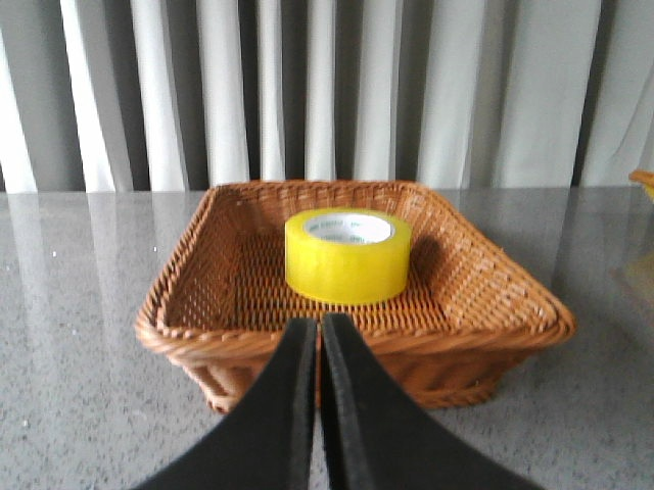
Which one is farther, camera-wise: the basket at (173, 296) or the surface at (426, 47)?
surface at (426, 47)

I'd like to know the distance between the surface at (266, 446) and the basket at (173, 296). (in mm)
263

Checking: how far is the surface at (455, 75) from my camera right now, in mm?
750

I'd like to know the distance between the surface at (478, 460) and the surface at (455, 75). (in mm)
751

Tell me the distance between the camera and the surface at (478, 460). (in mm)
63

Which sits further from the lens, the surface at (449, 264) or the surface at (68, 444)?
surface at (449, 264)

